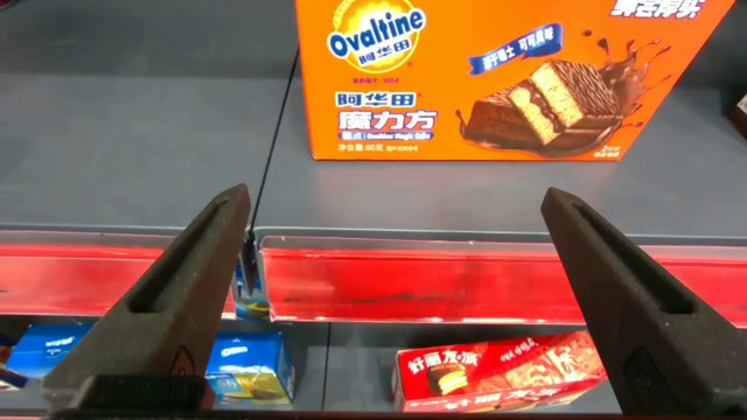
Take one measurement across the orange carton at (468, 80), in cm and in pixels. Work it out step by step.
Physical span ~ 18.0 cm
Edge pixels: (305, 80), (676, 80)
Span in pixels = 676 - 305 = 371 px
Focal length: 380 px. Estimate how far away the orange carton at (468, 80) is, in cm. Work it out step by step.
Distance from the camera = focal length * physical span / span in pixels = 380 * 18.0 / 371 = 18.4 cm
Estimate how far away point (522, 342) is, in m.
0.46
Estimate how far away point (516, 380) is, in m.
0.44
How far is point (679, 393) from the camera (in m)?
0.07
